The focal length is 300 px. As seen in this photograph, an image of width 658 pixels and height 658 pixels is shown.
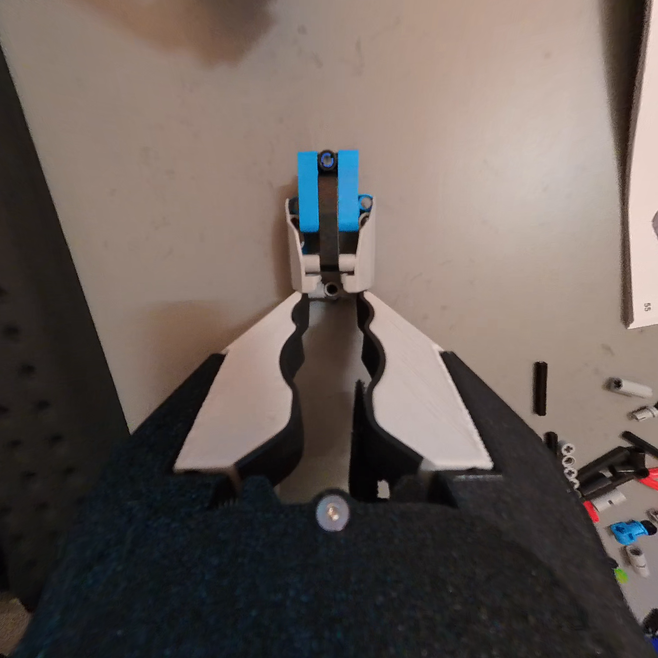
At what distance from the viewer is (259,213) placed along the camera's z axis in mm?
154

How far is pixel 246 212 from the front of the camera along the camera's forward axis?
0.154 metres

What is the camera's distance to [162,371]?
0.597ft

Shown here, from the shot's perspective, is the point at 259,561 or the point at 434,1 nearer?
the point at 259,561

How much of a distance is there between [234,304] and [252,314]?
1.1 centimetres

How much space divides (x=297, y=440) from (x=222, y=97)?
0.160 meters

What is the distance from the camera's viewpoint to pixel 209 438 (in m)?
0.070

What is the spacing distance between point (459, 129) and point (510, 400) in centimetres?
14.4

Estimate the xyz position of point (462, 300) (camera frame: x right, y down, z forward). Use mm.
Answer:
(71, -16, 155)

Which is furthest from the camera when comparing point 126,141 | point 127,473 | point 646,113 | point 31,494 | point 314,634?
point 31,494

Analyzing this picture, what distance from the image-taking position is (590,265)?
0.474ft

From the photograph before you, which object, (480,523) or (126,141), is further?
(126,141)

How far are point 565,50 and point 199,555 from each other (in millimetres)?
214

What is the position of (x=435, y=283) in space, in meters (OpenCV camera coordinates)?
(0.056, -0.024, 0.154)

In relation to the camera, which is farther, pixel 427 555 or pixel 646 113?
pixel 646 113

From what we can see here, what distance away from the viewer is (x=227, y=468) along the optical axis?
64 millimetres

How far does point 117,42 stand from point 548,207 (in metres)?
0.219

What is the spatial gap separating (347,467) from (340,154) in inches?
6.75

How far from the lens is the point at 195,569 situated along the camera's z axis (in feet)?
0.151

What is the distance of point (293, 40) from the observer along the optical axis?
0.133 metres

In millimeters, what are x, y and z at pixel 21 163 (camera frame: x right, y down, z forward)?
(-153, -83, 150)

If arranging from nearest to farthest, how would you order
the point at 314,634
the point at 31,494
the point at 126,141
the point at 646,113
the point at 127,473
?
the point at 314,634
the point at 127,473
the point at 646,113
the point at 126,141
the point at 31,494

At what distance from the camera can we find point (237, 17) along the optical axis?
13.3 centimetres
